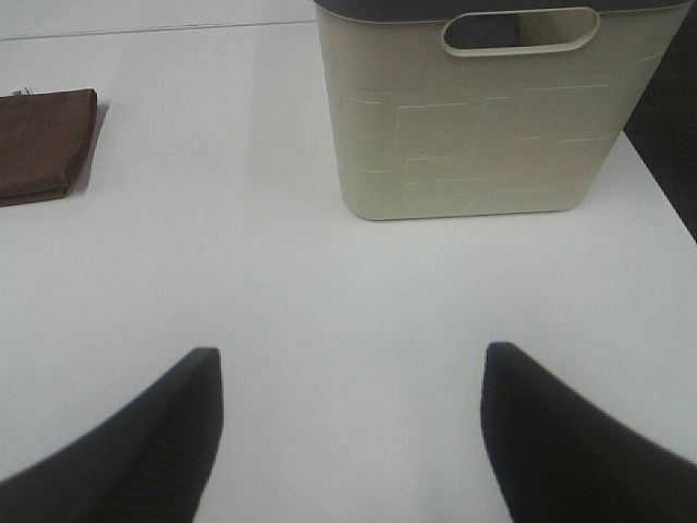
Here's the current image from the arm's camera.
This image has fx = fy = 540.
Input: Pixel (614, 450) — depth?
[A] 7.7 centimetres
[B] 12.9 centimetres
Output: A
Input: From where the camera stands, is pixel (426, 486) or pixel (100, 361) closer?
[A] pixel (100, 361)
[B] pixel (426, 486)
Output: B
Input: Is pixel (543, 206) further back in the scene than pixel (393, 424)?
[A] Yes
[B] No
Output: A
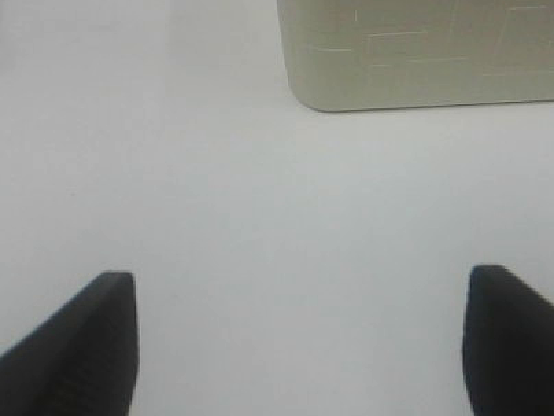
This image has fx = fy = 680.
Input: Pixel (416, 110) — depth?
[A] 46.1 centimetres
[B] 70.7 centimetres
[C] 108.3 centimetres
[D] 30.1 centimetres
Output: A
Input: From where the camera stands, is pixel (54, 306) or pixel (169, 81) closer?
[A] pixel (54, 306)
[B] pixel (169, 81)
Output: A
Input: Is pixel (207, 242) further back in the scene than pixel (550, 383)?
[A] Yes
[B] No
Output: A
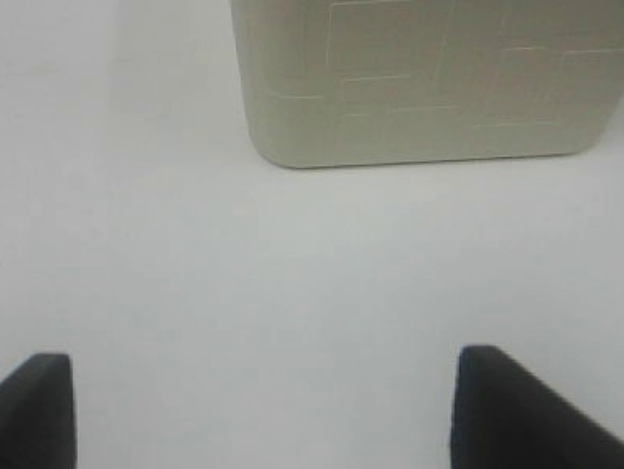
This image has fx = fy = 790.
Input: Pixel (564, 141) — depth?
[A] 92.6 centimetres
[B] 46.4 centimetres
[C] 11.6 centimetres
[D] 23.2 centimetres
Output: B
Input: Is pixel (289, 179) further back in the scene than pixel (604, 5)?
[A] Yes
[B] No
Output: A
